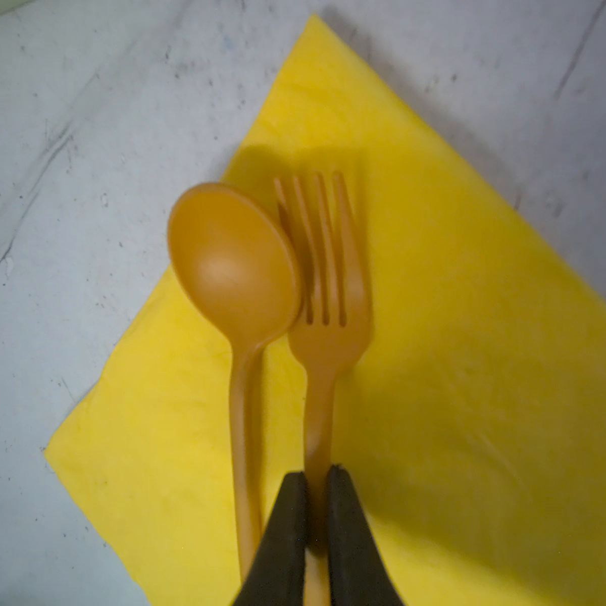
<question>If the fork at (327, 293) were slid straight toward the spoon at (236, 273), would it move right or left across the image?</question>
<answer>left</answer>
<question>Does dragging the paper napkin at (490, 367) rightward take it away from the middle of the image?</question>
<answer>yes</answer>
<question>After img = np.fliplr(img), which side of the fork at (327, 293) is the spoon at (236, 273) on, right or left?</question>
<answer>right</answer>
<question>If a grasp were aimed at the exact centre of this view, on which side of the gripper would the paper napkin at (490, 367) be, right or left?</question>
<answer>right</answer>
